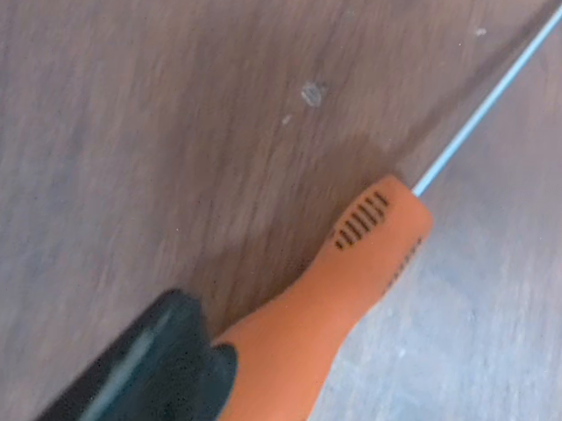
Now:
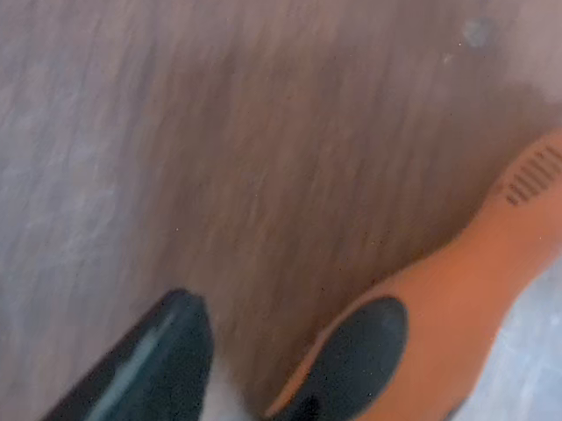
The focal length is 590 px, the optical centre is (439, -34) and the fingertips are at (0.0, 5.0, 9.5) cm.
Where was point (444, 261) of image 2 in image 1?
[278, 307]
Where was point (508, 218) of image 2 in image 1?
[336, 262]
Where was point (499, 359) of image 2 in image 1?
[350, 393]
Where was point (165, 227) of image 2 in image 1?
[16, 298]
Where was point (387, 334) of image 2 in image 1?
[217, 379]
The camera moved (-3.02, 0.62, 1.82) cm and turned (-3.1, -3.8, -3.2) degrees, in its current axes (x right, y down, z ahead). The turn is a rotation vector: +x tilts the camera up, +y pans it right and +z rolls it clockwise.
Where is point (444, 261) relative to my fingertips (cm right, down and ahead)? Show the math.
In image 1: (278, 307)
Lens distortion: small
Without the rotation = (278, 307) rotated by (3.1, 3.8, 3.2) degrees = (306, 253)
Shift in x = 306 − 444 = -138 px
Pixels from centre = 306 − 439 = -133 px
Depth = (focal length × move right − pixels from centre × move ahead) ÷ shift = (590 × (-3.02) − (-133) × 1.82) ÷ (-138) = (-1781.8 − (-242.06)) ÷ (-138) = -1539.74 ÷ (-138) = 11.2 cm
Right of the camera ≈ 0.1 cm
Down from the camera ≈ 5.2 cm
From the fingertips = (right, down, depth) − fingertips = (0.1, 5.2, 11.2) − (0.0, 5.0, 9.5) = (0.1, 0.2, 1.7) cm
Would closing now pinch that exact spot? maybe
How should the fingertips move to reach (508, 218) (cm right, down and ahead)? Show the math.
In image 1: (336, 262)
Lens distortion: small
Without the rotation = (336, 262) rotated by (3.1, 3.8, 3.2) degrees = (363, 216)
Shift in x = 363 − 508 = -145 px
Pixels from centre = 363 − 439 = -76 px
Depth = (focal length × move right − pixels from centre × move ahead) ÷ shift = (590 × (-3.02) − (-76) × 1.82) ÷ (-145) = (-1781.8 − (-138.32)) ÷ (-145) = -1643.48 ÷ (-145) = 11.3 cm
Right of the camera ≈ 1.3 cm
Down from the camera ≈ 4.5 cm
From the fingertips = (right, down, depth) − fingertips = (1.3, 4.5, 11.3) − (0.0, 5.0, 9.5) = (1.3, -0.5, 1.8) cm
Would closing now pinch that exact spot? no
